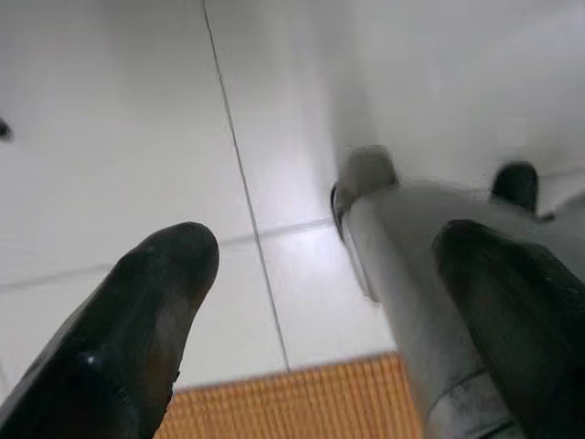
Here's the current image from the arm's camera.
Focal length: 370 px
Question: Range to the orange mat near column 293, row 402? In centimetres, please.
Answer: 69.5 centimetres

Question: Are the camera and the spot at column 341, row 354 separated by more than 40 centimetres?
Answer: yes

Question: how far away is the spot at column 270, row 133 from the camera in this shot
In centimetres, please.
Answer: 60.0 centimetres

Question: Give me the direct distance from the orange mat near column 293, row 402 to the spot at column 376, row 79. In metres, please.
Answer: 0.588 metres

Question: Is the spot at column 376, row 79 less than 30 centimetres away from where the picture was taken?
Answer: no

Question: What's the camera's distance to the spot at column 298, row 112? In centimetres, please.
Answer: 59.3 centimetres

